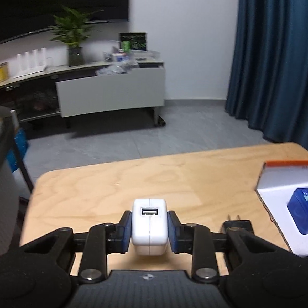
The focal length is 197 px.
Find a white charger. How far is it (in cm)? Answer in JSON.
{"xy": [150, 228], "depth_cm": 12.4}
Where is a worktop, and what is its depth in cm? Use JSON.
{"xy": [176, 175], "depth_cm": 28.8}
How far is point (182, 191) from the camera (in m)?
0.261
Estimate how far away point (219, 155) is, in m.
0.331
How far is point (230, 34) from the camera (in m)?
1.316
